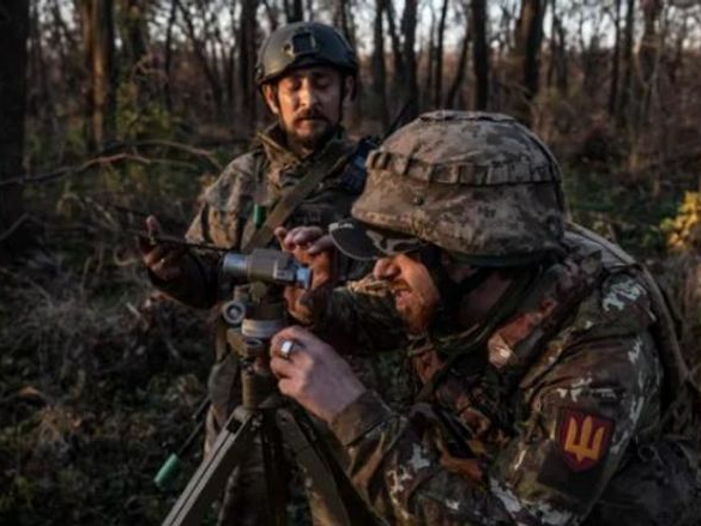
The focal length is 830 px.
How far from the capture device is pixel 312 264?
2371 millimetres

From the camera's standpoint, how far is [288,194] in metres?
3.02

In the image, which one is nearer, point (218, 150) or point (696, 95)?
point (218, 150)

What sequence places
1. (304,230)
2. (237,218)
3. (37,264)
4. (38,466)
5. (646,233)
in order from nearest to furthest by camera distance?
(304,230), (237,218), (38,466), (37,264), (646,233)

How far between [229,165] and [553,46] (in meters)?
23.0

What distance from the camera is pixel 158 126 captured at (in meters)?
8.87

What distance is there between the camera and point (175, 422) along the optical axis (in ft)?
15.5

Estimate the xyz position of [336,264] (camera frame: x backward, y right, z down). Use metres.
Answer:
(-2.44, -0.04, 0.00)

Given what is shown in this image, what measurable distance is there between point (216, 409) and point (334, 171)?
971 mm

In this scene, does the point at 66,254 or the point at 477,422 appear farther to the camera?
the point at 66,254

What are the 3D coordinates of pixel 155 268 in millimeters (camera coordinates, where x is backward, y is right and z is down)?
(-2728, -634, 19)

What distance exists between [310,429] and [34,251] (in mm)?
5287

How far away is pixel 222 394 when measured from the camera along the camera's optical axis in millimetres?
3036

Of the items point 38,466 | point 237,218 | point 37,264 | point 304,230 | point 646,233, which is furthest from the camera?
point 646,233

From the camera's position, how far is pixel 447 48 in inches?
1334

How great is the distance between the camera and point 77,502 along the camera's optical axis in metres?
3.93

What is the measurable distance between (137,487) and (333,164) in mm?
2083

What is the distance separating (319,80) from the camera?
3172mm

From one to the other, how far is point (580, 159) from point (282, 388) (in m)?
13.7

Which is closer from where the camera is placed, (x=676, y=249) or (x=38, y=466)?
(x=38, y=466)

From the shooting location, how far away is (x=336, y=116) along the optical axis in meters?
3.17

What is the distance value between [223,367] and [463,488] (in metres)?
1.48

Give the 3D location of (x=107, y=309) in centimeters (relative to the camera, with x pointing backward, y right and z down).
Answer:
(-574, -166, 32)
